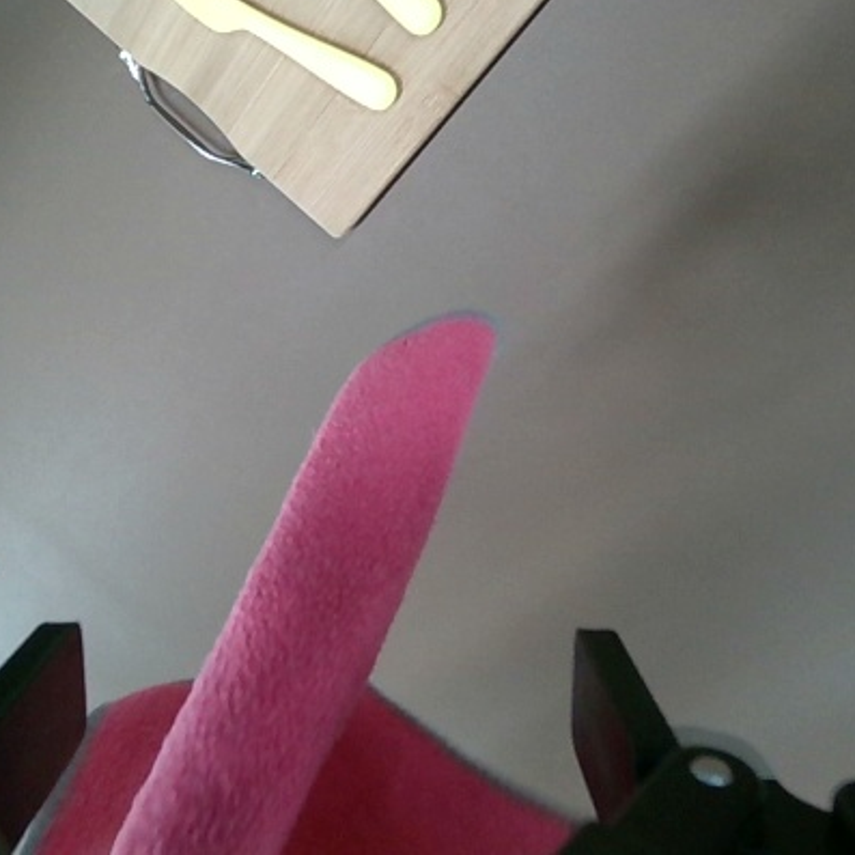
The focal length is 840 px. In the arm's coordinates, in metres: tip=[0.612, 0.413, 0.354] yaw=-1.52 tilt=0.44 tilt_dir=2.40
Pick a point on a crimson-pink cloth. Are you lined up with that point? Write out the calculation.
Crimson-pink cloth: at (287, 759)
Going straight down, the gripper lands at: (360, 597)
Gap right in the picture: about -0.003 m
Gap up in the picture: about -0.010 m
Picture right, in the arm's axes = (cos(yaw), sin(yaw)) = (cos(-1.52), sin(-1.52)) = (0.051, -0.999)
Picture up, in the arm's axes = (-sin(yaw), cos(yaw)) = (0.999, 0.051)
Move = gap right * picture right + gap up * picture up = -0.003 * (0.051, -0.999) + (-0.010) * (0.999, 0.051) = (-0.010, 0.002) m
Goal = tip + move = (0.612, 0.413) + (-0.010, 0.002) = (0.602, 0.415) m
Distance to move = sqrt((-0.010)^2 + 0.002^2) = 0.010 m
Lined up (within 0.02 m)? 0.010 < 0.02, so yes
